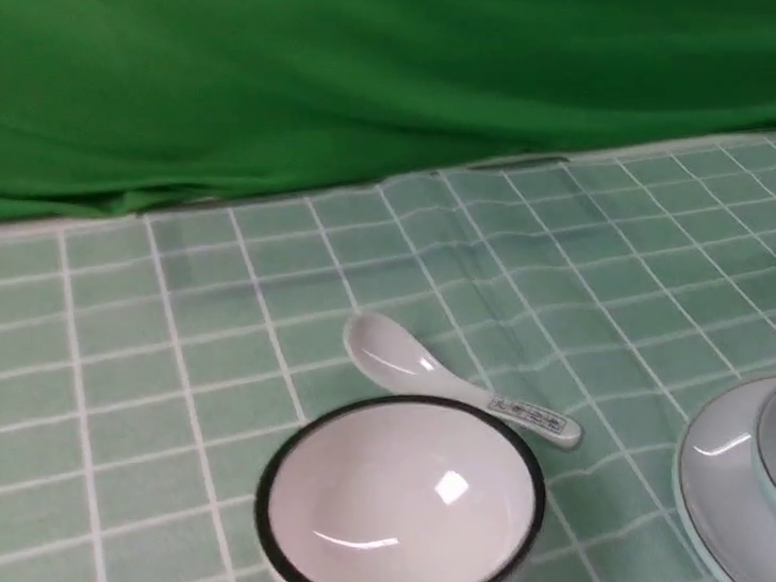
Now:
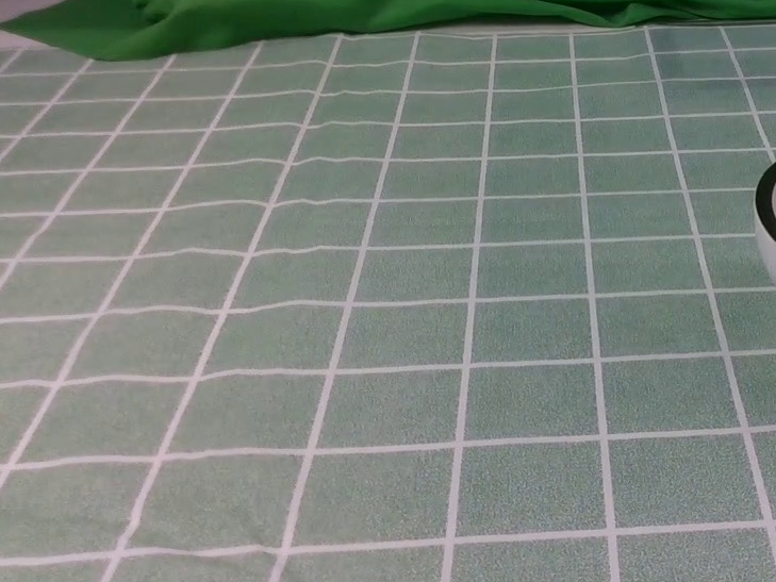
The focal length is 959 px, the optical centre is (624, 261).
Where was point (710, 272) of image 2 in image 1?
[230, 551]
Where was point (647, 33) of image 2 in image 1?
[149, 227]
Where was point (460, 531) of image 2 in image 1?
out of view
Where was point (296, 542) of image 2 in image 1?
out of view
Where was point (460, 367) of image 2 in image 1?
out of view
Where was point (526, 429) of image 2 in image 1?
out of view
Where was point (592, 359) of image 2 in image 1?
out of view
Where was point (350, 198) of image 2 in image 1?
out of view
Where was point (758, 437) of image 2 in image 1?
out of view
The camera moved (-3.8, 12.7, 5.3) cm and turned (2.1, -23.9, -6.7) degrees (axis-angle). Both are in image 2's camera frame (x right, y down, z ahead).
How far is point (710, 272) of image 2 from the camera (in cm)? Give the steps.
Same point in image 1: (230, 551)
Lens distortion: small
Without the rotation = (230, 551) rotated by (-2.1, 23.9, 6.7) degrees = (617, 543)
Parallax in y = 543 - 272 = 271 px
Pixels from centre = 543 - 261 = 282 px
Depth = (focal length * move down - pixels from centre * move ahead) / parallax = (959 * 12.7 - 282 * 5.3) / 271 = (12179.3 - 1494.6) / 271 = 10684.7 / 271 = 39.4 cm
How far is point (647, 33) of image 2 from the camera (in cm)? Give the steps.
Same point in image 1: (149, 227)
Lens distortion: small
Without the rotation = (149, 227) rotated by (-2.1, 23.9, 6.7) degrees = (587, 237)
Parallax in y = 237 - 33 = 204 px
Pixels from centre = 237 - 261 = -24 px
Depth = (focal length * move down - pixels from centre * move ahead) / parallax = (959 * 12.7 - (-24) * 5.3) / 204 = (12179.3 - (-127.2)) / 204 = 12306.5 / 204 = 60.3 cm
